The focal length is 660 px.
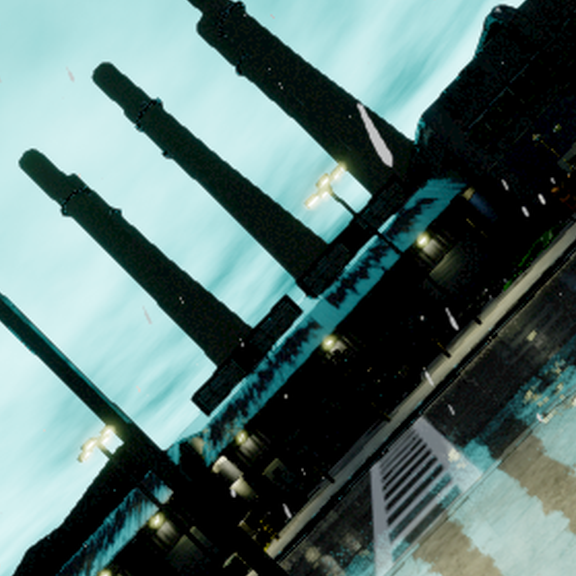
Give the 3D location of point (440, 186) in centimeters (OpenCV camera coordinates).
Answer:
(984, -632, 4398)

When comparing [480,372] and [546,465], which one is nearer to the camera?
[546,465]

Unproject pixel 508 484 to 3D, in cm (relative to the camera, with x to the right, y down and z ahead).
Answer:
(316, 284, 935)

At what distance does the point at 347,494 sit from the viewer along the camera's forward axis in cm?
2498

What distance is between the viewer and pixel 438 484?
14.1m

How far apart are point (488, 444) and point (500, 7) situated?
33045 mm

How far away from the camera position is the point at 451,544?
932cm

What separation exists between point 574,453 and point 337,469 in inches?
1111

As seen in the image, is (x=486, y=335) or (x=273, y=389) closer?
(x=486, y=335)

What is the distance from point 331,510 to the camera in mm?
25187

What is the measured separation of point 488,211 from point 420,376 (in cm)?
1490

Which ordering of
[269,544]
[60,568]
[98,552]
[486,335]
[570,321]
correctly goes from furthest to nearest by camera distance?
1. [60,568]
2. [98,552]
3. [269,544]
4. [486,335]
5. [570,321]

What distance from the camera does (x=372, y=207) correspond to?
5037 centimetres

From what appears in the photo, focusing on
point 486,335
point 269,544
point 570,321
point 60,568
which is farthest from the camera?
point 60,568

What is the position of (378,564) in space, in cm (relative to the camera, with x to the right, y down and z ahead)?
(182, 560, 1288)

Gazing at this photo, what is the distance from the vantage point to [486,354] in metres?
23.9

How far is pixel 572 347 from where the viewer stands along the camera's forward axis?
1394cm

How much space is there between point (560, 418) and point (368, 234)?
4062cm

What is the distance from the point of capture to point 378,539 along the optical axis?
14607 mm

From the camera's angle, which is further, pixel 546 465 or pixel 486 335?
pixel 486 335

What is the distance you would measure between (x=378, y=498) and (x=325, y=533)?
4144 millimetres

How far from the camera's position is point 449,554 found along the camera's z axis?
904cm

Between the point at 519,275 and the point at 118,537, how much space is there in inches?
1037
